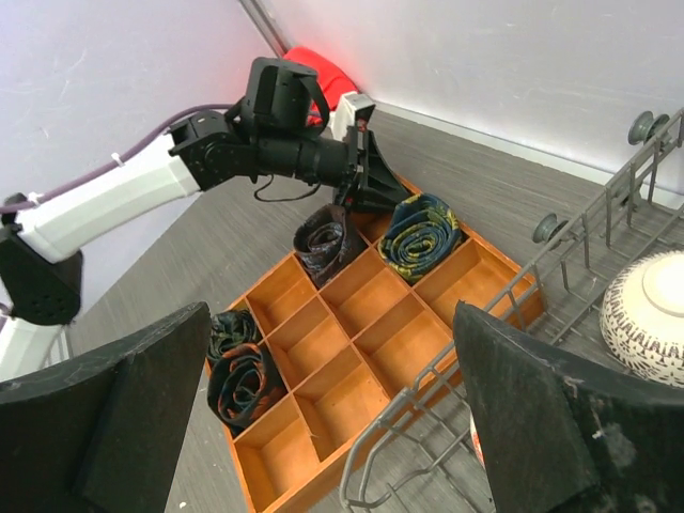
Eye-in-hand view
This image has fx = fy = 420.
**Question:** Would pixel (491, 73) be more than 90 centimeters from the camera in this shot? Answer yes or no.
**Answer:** No.

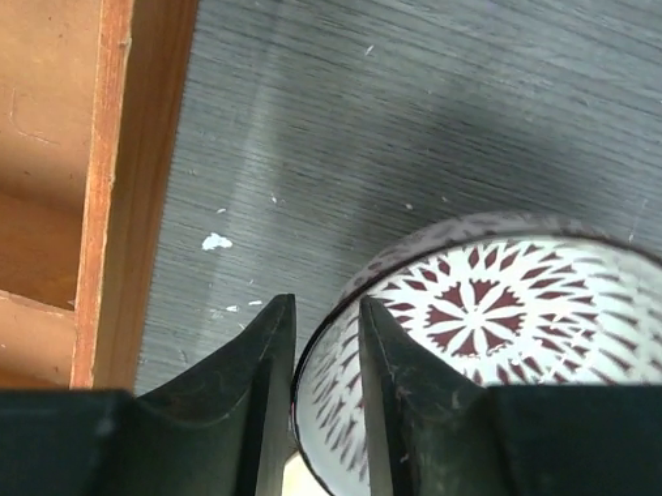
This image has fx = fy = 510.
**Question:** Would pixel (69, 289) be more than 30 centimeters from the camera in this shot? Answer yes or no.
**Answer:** No.

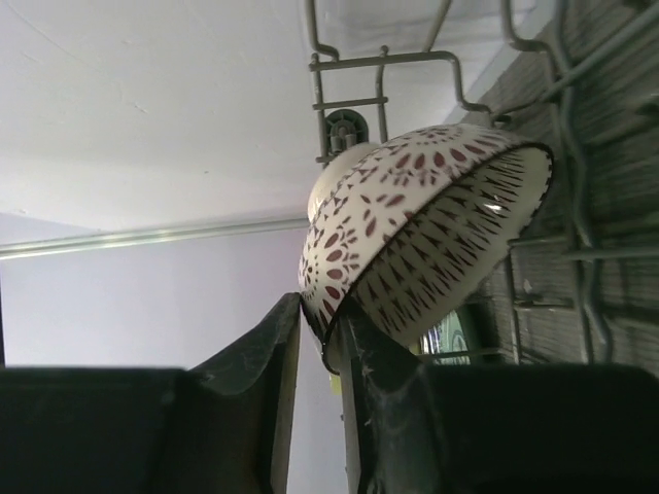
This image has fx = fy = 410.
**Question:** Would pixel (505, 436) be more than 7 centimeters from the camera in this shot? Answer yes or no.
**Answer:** No.

